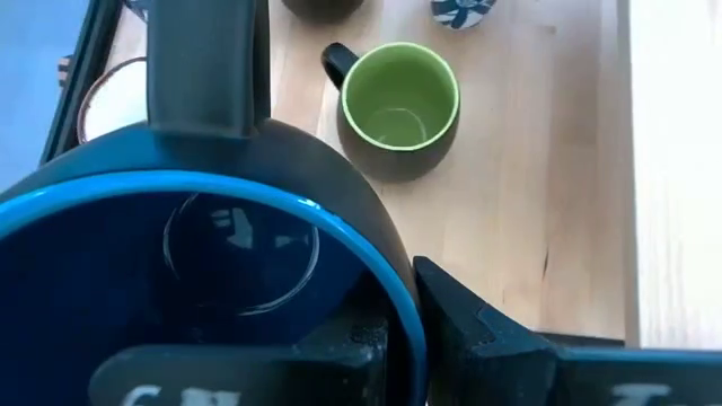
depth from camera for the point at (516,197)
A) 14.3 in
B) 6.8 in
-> A
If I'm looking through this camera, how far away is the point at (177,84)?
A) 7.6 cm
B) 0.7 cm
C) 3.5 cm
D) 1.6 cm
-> A
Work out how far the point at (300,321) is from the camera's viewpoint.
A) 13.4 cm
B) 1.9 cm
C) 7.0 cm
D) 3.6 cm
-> A
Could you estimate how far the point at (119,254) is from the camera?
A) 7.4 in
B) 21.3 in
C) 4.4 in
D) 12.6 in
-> C
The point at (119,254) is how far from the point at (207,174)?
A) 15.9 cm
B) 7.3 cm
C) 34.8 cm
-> B
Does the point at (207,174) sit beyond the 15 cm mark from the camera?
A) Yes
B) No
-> B
